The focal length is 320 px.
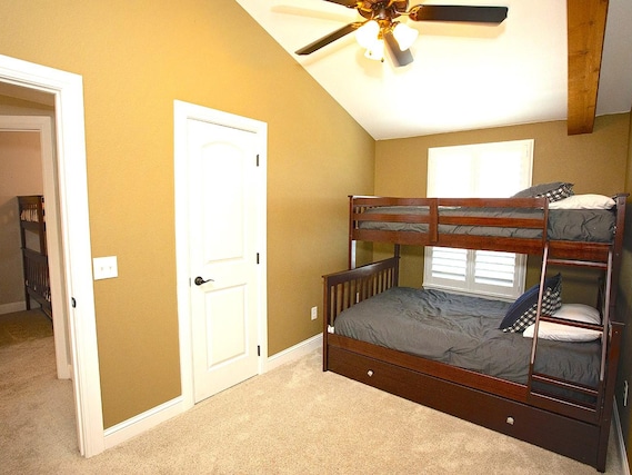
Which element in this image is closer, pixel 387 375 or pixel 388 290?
pixel 387 375

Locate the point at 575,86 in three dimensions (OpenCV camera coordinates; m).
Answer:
(1.93, -1.12, 2.34)

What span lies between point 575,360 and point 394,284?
6.97 ft

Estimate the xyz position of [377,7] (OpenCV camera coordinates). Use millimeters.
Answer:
(312, -1169, 1621)

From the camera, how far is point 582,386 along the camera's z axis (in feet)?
6.19

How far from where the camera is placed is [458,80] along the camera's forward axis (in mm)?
2795

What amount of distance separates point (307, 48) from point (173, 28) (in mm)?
931

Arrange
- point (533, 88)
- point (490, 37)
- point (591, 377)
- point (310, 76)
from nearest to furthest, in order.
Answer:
point (591, 377), point (490, 37), point (533, 88), point (310, 76)

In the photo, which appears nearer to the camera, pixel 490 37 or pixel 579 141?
pixel 490 37

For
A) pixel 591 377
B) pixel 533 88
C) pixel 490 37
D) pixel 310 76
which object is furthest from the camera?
pixel 310 76

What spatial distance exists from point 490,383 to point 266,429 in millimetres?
1552

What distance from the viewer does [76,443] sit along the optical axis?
2.03 m

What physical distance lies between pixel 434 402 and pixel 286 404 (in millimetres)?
1124

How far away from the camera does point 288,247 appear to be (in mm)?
3070

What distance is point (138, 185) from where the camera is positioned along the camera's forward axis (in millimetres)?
2044

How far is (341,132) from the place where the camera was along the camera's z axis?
365 centimetres

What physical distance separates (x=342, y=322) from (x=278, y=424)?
977mm

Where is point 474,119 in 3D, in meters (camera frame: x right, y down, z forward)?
(1.69, -1.25, 3.37)

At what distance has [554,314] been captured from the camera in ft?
7.44

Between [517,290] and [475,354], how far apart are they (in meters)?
1.58

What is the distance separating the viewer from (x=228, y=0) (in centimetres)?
245

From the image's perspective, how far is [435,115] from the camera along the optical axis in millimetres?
3406
